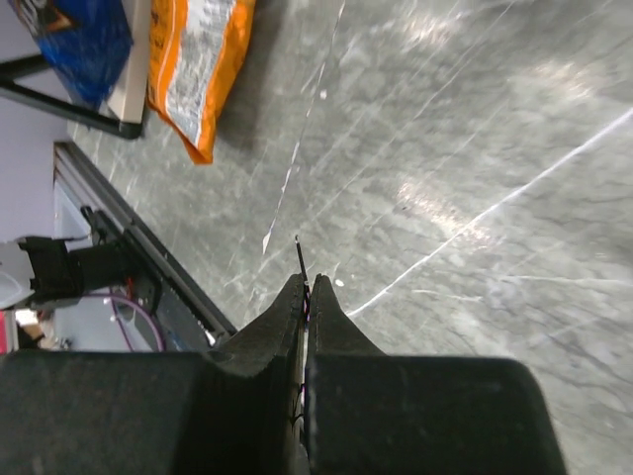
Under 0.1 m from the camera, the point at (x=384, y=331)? No
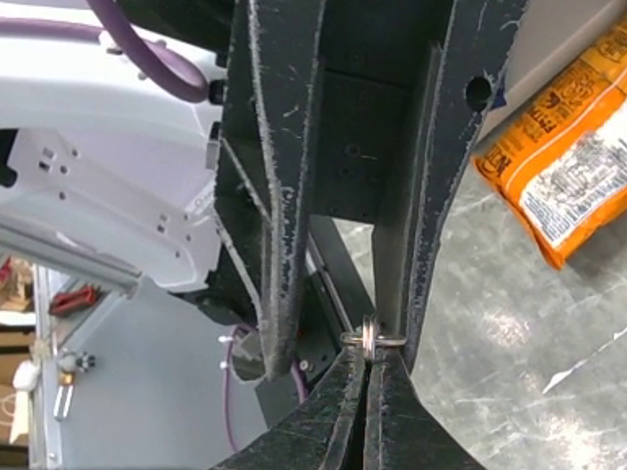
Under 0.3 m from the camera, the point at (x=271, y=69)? Yes
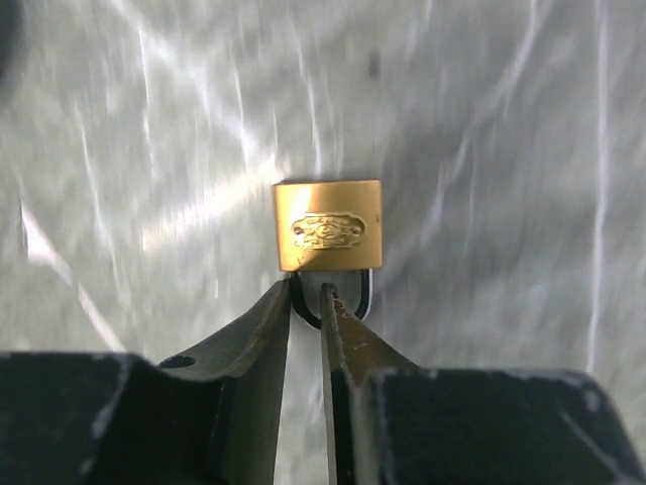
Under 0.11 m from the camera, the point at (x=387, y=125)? No
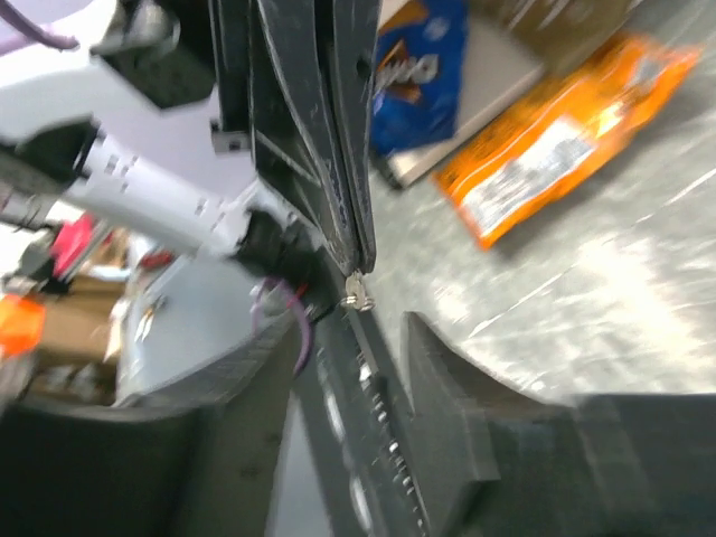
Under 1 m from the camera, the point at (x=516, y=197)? Yes
